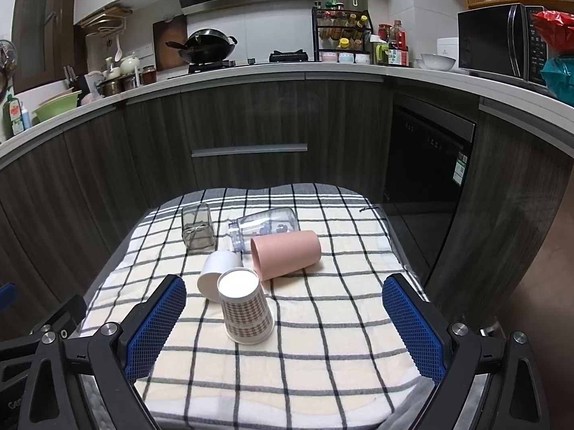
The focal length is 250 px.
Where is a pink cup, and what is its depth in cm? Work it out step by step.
Pixel: (279, 254)
Opposite edges: (283, 232), (289, 272)
Apparent size = √((289 − 283)² + (272 − 232)²) = 40 px
Physical size ≈ 6.5 cm
Depth = focal length × physical size ÷ apparent size = 250 × 6.5 ÷ 40 = 40.6 cm
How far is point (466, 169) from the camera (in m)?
0.503
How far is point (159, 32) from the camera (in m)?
1.258
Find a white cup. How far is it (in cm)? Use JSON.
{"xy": [220, 261], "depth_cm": 35.4}
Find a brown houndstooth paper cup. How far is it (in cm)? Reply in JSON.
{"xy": [245, 309], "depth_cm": 26.7}
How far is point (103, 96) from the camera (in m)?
1.273
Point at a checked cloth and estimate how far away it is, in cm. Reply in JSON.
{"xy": [335, 366], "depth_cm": 26.0}
